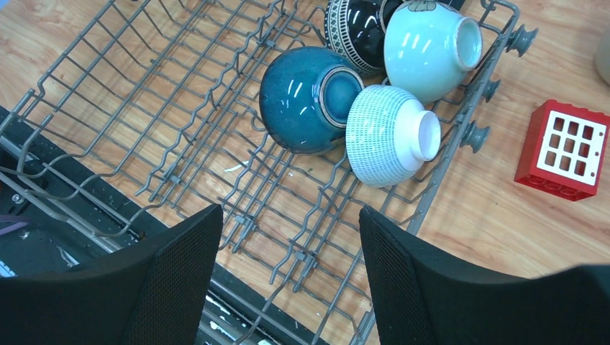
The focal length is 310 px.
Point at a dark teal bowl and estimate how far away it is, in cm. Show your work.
Location: (305, 97)
Edge pixels: (286, 149), (326, 48)
Apparent size = √((326 - 286)² + (149 - 48)²) = 109 px
Actual size ≈ 11.3 cm
Depth = focal length × actual size / apparent size = 310 × 11.3 / 109 = 32.1 cm
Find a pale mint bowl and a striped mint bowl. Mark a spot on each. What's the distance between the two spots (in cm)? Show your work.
Pale mint bowl: at (427, 47), depth ≈ 31.5 cm
Striped mint bowl: at (389, 137), depth ≈ 29.1 cm
Gap across the image ≈ 10.6 cm
Depth gap = 31.5 - 29.1 = 2.4 cm
Distance = √(gap across the image² + depth gap²) = √(10.6² + 2.4²) = 10.9 cm
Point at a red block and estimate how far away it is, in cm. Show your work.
Location: (564, 151)
Edge pixels: (553, 194), (576, 107)
Apparent size = √((576 - 553)² + (194 - 107)²) = 90 px
Actual size ≈ 10.0 cm
Depth = focal length × actual size / apparent size = 310 × 10.0 / 90 = 34.4 cm
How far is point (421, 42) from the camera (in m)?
0.316
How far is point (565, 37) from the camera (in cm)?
40.6
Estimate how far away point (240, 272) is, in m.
0.363
